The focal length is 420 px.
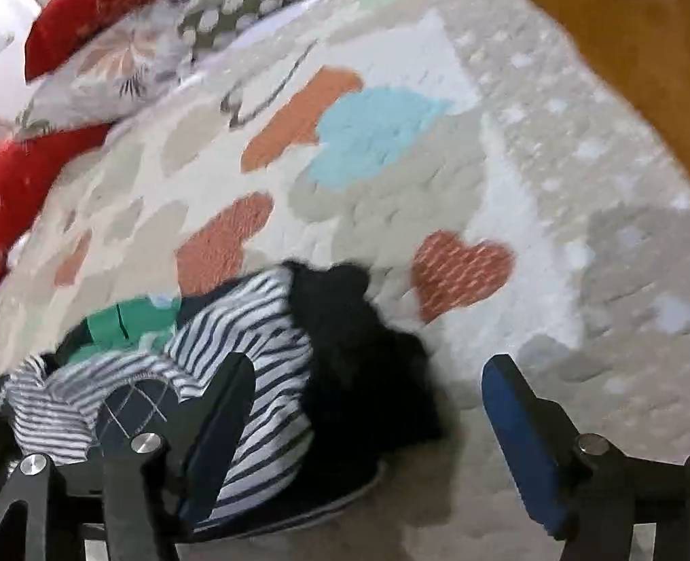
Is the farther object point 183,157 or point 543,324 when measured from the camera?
point 183,157

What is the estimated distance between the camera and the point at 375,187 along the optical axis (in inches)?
8.91

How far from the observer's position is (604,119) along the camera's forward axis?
0.18 metres

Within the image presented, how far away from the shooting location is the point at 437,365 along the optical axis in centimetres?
15.8

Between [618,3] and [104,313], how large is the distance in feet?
5.70

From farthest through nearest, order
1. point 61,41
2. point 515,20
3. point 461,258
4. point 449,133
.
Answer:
point 61,41
point 515,20
point 449,133
point 461,258

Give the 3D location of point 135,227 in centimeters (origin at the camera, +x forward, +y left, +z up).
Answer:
(37.7, 21.0, 4.9)

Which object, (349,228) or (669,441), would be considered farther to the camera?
(349,228)

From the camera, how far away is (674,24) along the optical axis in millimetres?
858

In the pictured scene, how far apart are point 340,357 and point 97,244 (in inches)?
15.84

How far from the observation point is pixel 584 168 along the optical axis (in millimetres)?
172

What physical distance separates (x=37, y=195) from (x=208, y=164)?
629 mm

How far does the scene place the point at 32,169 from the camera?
67.5 cm

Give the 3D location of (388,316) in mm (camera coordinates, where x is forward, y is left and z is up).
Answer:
(181, -19, -16)

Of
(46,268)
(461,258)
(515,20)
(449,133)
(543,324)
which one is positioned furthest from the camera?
(46,268)

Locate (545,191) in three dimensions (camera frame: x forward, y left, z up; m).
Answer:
(0.174, -0.093, 0.040)

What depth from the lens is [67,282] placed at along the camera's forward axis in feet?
1.36

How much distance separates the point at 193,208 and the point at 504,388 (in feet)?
0.97

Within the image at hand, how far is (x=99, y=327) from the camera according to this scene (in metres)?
0.28

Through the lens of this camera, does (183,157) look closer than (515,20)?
No

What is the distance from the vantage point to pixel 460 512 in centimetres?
12.4

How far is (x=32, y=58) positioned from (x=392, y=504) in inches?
39.45

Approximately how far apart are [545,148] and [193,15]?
0.65 metres
